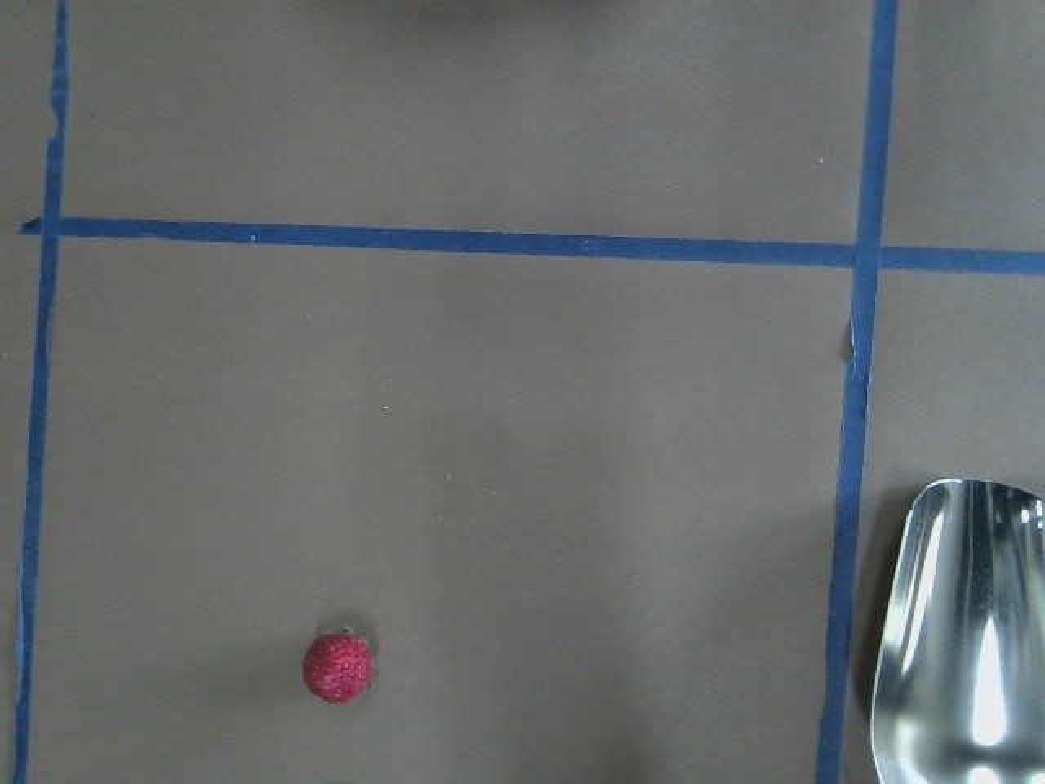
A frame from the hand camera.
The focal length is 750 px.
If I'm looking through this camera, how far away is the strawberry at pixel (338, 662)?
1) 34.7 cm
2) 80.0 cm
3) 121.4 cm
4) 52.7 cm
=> 1
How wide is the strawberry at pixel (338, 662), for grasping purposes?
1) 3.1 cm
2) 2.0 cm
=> 1
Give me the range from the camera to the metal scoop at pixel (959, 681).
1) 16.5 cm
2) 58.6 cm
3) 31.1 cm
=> 3
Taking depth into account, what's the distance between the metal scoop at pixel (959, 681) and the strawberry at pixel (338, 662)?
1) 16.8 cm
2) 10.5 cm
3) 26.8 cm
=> 3
